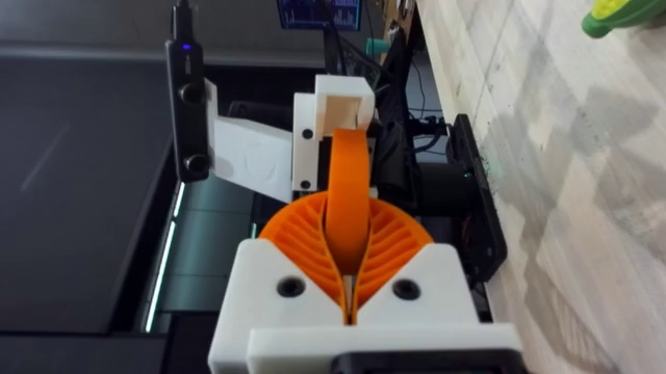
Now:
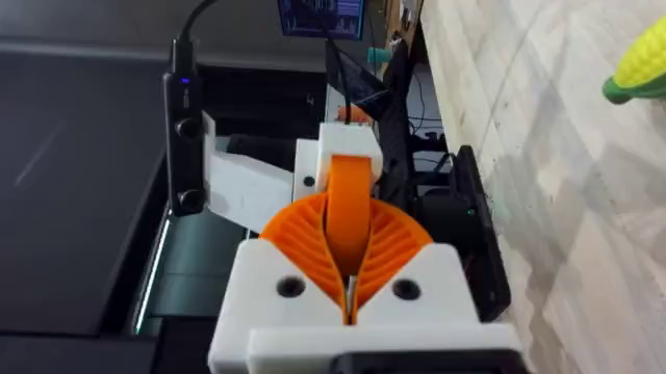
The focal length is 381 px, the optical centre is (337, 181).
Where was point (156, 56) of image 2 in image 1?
[156, 56]
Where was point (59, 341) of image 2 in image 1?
[71, 339]
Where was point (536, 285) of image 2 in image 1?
[529, 234]
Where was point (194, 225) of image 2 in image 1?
[199, 226]
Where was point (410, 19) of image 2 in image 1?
[407, 7]
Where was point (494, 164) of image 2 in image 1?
[488, 127]
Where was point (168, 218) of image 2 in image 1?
[173, 220]
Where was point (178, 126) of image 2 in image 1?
[181, 92]
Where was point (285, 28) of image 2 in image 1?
[284, 21]
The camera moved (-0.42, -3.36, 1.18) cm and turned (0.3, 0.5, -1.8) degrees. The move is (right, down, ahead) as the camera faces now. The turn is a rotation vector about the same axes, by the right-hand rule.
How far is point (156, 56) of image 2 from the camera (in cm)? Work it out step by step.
Match in image 1: (156, 56)
Lens distortion: small
Without the rotation = (156, 56) rotated by (-0.3, -0.5, 1.8) degrees = (156, 52)
Shift in y = 52 - 56 = -4 px, too small to triangulate
Depth: about 355.7 cm
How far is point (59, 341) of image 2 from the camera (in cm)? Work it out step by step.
Match in image 1: (71, 339)
Lens distortion: small
Without the rotation = (71, 339) rotated by (-0.3, -0.5, 1.8) degrees = (61, 334)
Shift in y = 334 - 341 = -7 px, too small to triangulate
Depth: about 217.0 cm
